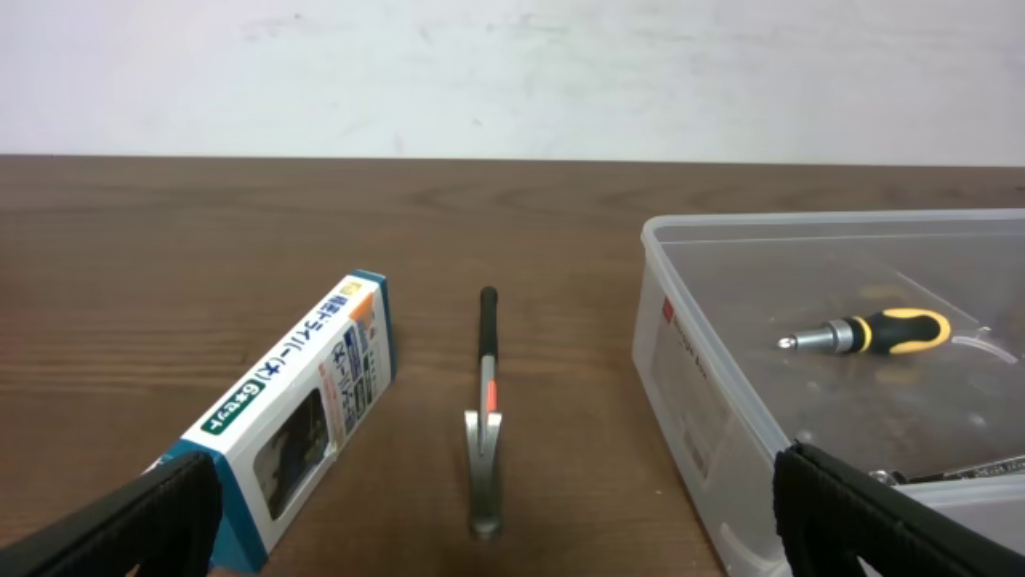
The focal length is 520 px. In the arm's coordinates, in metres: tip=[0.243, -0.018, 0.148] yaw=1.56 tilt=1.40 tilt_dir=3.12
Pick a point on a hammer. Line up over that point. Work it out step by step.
Hammer: at (484, 419)
Going straight down, the gripper lands: below the image
Error right in the image ≈ -0.007 m
Error up in the image ≈ 0.100 m
Image right, in the arm's axes = (cos(yaw), sin(yaw)) = (cos(1.56), sin(1.56)) = (0.011, 1.000)
Image up, in the arm's axes = (-sin(yaw), cos(yaw)) = (-1.000, 0.011)
Move = error right × image right + error up × image up = -0.007 × (0.011, 1.000) + 0.100 × (-1.000, 0.011) = (-0.100, -0.006) m
Goal = tip + move = (0.243, -0.018) + (-0.100, -0.006) = (0.143, -0.024) m
Distance to move = √((-0.100)² + (-0.006)²) = 0.100 m
Lined up already (within 0.02 m)? 0.100 ≥ 0.02, so no
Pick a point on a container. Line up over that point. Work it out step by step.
Container: at (705, 403)
Going straight down, the gripper lands: below the image
Error right in the image ≈ 0.093 m
Error up in the image ≈ 0.105 m
Image right, in the arm's axes = (cos(yaw), sin(yaw)) = (cos(1.56), sin(1.56)) = (0.011, 1.000)
Image up, in the arm's axes = (-sin(yaw), cos(yaw)) = (-1.000, 0.011)
Move = error right × image right + error up × image up = 0.093 × (0.011, 1.000) + 0.105 × (-1.000, 0.011) = (-0.104, 0.094) m
Goal = tip + move = (0.243, -0.018) + (-0.104, 0.094) = (0.139, 0.076) m
Distance to move = √((-0.104)² + 0.094²) = 0.140 m
Lined up already (within 0.02 m)? 0.140 ≥ 0.02, so no
